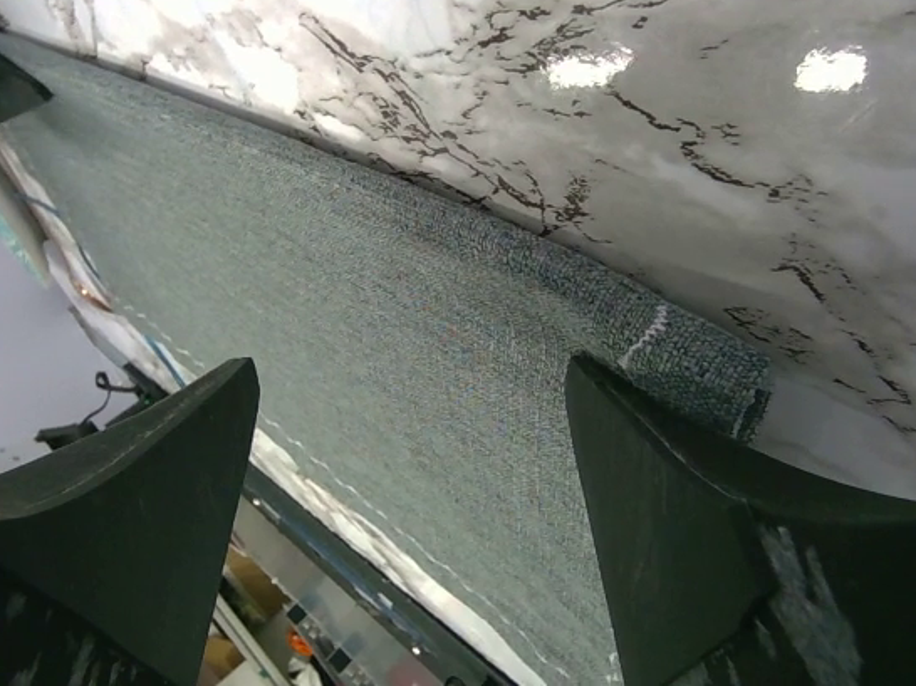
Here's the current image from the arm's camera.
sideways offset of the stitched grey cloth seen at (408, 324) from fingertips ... left: 0.2cm
